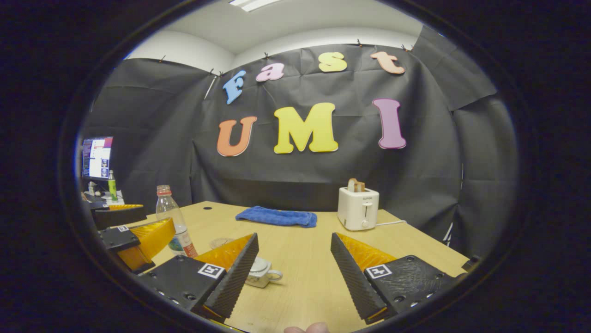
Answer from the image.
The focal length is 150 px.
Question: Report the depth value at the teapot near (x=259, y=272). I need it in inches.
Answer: Approximately 8.0 in.

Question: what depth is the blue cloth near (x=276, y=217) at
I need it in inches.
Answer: Approximately 24.2 in.

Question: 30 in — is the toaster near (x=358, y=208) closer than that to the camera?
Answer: Yes.

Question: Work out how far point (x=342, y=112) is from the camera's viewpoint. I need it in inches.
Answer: Approximately 25.7 in.

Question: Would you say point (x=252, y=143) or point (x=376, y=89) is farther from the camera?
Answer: Point (x=252, y=143).

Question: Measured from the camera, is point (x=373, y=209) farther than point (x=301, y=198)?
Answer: No.

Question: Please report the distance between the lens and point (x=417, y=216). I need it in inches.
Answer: Approximately 22.1 in.

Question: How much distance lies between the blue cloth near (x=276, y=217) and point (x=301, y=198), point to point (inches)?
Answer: Approximately 8.1 in.

